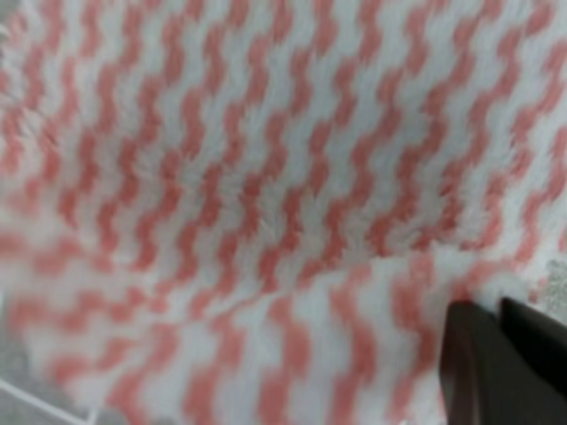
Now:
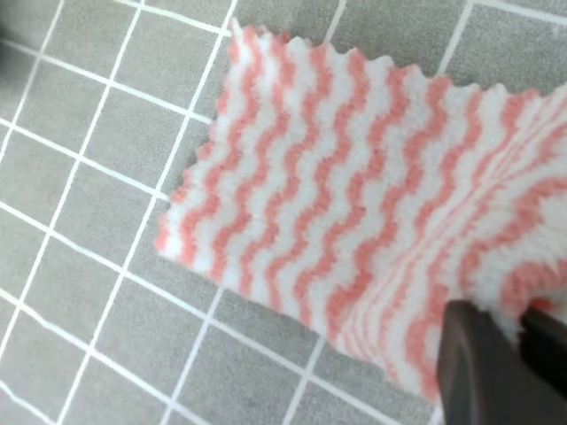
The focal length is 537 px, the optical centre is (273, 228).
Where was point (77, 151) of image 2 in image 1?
out of view
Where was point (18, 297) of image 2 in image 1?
out of view
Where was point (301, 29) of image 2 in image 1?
out of view
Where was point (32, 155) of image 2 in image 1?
out of view
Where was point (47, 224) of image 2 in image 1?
out of view
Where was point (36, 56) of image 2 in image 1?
out of view
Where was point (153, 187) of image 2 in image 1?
out of view
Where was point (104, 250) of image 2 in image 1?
out of view
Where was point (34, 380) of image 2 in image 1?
out of view
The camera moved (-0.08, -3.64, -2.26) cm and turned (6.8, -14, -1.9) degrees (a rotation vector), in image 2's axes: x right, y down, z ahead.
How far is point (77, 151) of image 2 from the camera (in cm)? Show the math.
Match in image 1: out of view, so can't triangulate
Depth: about 26.1 cm
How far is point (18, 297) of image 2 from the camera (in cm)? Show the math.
Match in image 1: out of view, so can't triangulate
Depth: about 26.5 cm
